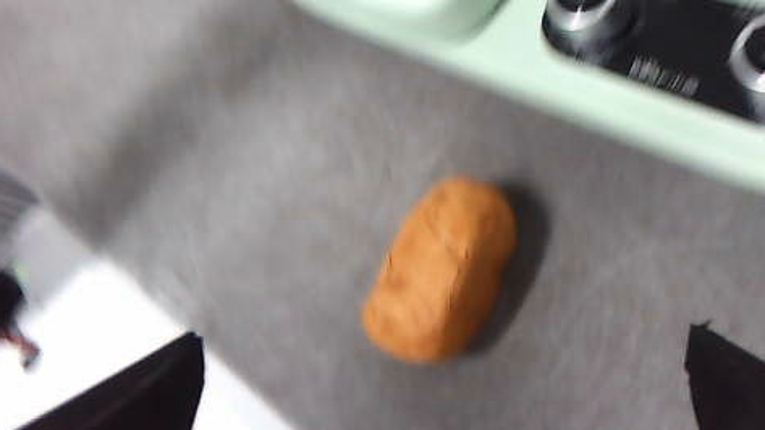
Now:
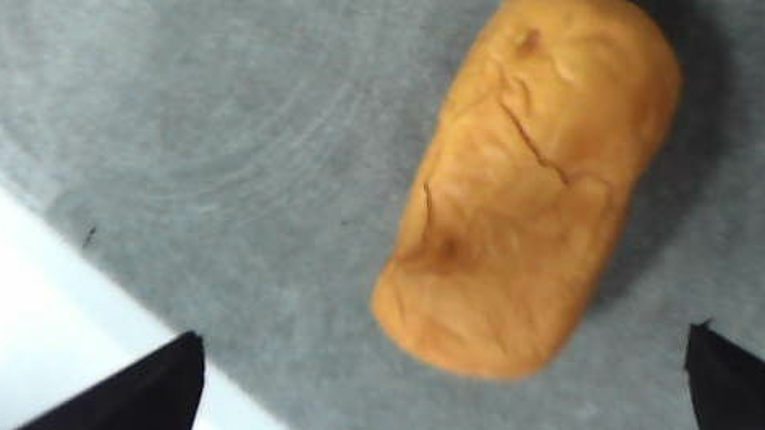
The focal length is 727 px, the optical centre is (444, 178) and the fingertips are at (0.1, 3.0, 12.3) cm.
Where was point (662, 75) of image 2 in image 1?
[504, 218]
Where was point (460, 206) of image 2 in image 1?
[404, 262]
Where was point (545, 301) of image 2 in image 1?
[438, 302]
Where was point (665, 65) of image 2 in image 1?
[506, 214]
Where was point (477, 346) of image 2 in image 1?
[407, 327]
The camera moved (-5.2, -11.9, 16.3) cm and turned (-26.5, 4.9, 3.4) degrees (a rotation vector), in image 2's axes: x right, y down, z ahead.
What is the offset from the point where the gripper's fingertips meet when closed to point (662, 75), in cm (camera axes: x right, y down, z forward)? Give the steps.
Match in image 1: (504, 218)
Lens distortion: small
Corrected for the turn = (504, 218) rotated by (26.5, -4.9, -3.4) degrees = (435, -138)
Parallax in x = 435 - 662 = -227 px
Pixels from centre = 435 - 444 = -9 px
Depth = (focal length * move right - pixels from centre * move ahead) / parallax = (727 * (-5.2) - (-9) * 16.3) / (-227) = (-3780.4 - (-146.7)) / (-227) = -3633.7 / (-227) = 16.0 cm
Right of the camera = (x - centre x) * depth / focal length = (662 - 444) * 16.0 / 727 = 4.8 cm
Down from the camera = (y - centre y) * depth / focal length = (75 - 178) * 16.0 / 727 = -2.3 cm
From the fingertips = (right, down, depth) - fingertips = (4.8, -2.3, 16.0) - (0.1, 3.0, 12.3) = (4.7, -5.3, 3.7) cm
Would the fingertips close on that exact spot? no
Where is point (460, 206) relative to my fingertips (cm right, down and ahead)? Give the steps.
Match in image 1: (404, 262)
Lens distortion: small
Corrected for the turn = (404, 262) rotated by (26.5, -4.9, -3.4) degrees = (331, -82)
Parallax in y = -82 - 206 = -288 px
Pixels from centre = -82 - 178 = -260 px
Depth = (focal length * move down - pixels from centre * move ahead) / parallax = (727 * (-11.9) - (-260) * 16.3) / (-288) = (-8651.3 - (-4238)) / (-288) = -4413.3 / (-288) = 15.3 cm
Right of the camera = (x - centre x) * depth / focal length = (460 - 444) * 15.3 / 727 = 0.3 cm
Down from the camera = (y - centre y) * depth / focal length = (206 - 178) * 15.3 / 727 = 0.6 cm
From the fingertips = (right, down, depth) - fingertips = (0.3, 0.6, 15.3) - (0.1, 3.0, 12.3) = (0.2, -2.4, 3.0) cm
Would the fingertips close on that exact spot? no
